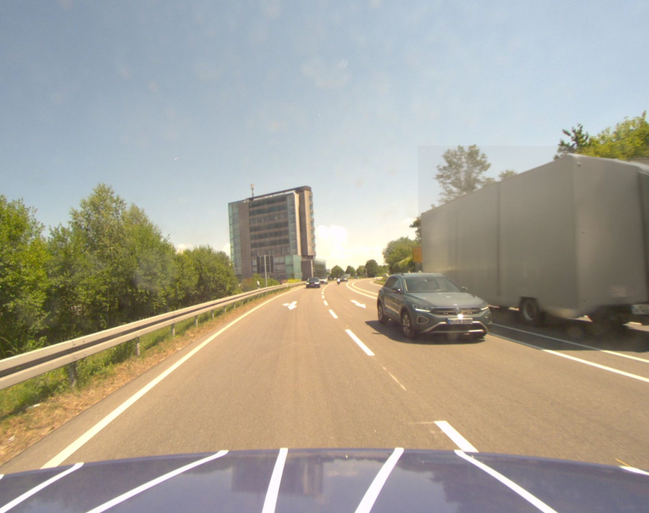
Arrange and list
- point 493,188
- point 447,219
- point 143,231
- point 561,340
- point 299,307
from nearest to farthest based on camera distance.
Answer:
1. point 561,340
2. point 299,307
3. point 143,231
4. point 493,188
5. point 447,219

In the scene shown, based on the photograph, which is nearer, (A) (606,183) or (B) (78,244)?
(A) (606,183)

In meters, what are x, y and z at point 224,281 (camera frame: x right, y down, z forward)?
(-12.79, 3.24, 41.48)

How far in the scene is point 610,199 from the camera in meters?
7.51

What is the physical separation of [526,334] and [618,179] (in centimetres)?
421

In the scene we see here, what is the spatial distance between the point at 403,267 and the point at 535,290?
3957cm

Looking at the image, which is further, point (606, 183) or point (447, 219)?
point (447, 219)

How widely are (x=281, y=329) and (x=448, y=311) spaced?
4.90 m

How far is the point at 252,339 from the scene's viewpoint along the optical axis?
888 centimetres

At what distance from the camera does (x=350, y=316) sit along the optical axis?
14.2 metres

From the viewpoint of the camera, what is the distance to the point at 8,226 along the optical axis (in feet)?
41.6

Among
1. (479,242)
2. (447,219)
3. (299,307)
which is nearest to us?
(479,242)

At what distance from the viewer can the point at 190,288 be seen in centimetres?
3137

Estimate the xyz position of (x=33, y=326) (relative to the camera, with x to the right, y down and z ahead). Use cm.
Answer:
(-1494, 354, 1551)

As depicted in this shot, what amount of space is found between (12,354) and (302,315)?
13624 millimetres

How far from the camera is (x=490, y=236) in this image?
1158cm

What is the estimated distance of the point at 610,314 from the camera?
8.10m

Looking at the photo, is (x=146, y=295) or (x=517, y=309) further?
(x=146, y=295)

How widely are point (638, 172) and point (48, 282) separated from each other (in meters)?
20.0

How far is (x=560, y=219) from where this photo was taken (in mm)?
8758

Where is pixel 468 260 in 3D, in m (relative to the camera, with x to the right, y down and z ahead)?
(5.00, 0.18, 12.93)

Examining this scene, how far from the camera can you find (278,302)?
2158 centimetres

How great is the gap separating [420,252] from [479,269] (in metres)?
27.2
